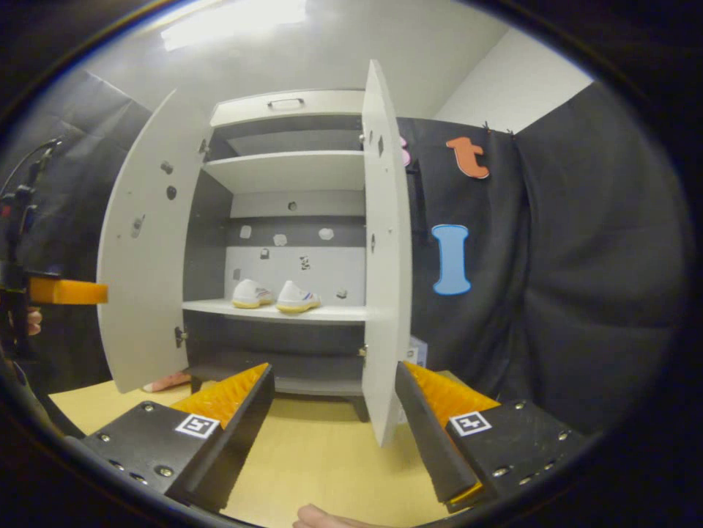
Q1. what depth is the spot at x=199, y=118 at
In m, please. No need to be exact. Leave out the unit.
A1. 0.44

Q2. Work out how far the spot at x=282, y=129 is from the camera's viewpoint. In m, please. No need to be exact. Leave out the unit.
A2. 0.63

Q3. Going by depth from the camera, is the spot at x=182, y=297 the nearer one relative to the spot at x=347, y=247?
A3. yes

